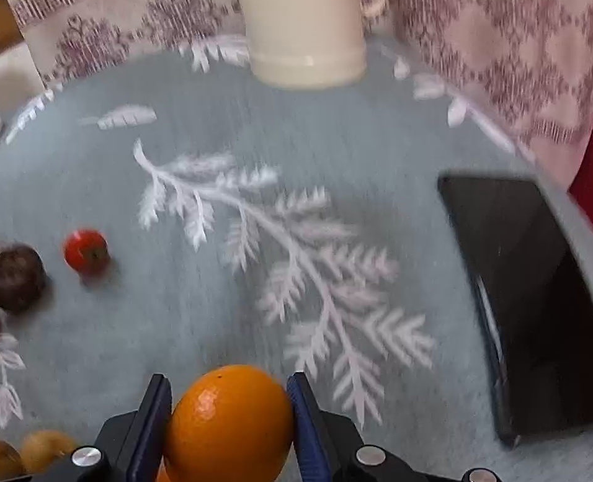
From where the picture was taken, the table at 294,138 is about 11.1 inches away.
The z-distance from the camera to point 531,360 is 5.6 inches.
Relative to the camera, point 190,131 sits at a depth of 11.9 inches.
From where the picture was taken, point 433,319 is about 6.7 inches away.
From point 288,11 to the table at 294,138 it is 5.4 inches.
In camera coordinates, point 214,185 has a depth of 9.8 inches.
